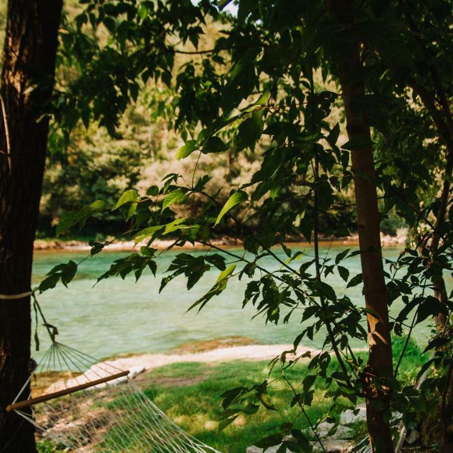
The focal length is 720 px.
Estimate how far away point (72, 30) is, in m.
4.095
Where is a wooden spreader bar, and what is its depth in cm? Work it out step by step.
Pixel: (65, 391)
Opposite edges: (5, 408), (129, 373)
Apparent span = √((129 − 5)² + (408 − 373)²) = 129 px
Actual span ≈ 57.8 cm
Distance = focal length × actual span ÷ apparent span = 720 × 57.8 ÷ 129 = 322.6 cm
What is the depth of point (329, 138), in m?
1.979
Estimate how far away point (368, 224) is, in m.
2.182
